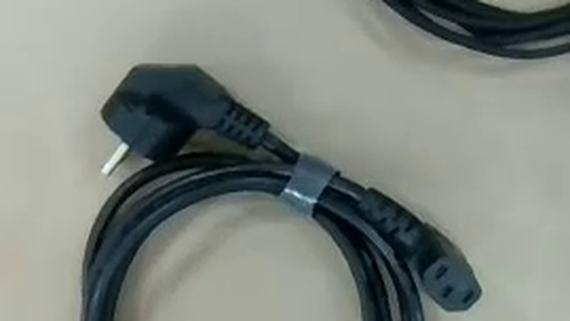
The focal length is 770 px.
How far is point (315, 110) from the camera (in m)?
0.315
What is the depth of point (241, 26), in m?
0.316
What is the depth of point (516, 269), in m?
0.311
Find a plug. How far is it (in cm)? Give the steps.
Pixel: (159, 104)
Edges: (171, 66), (185, 145)
Size in pixels = √((185 - 171)² + (145 - 66)²) = 80 px
Real size ≈ 3.2 cm
Depth = focal length · real size / size in pixels = 770 · 3.2 / 80 = 30.8 cm
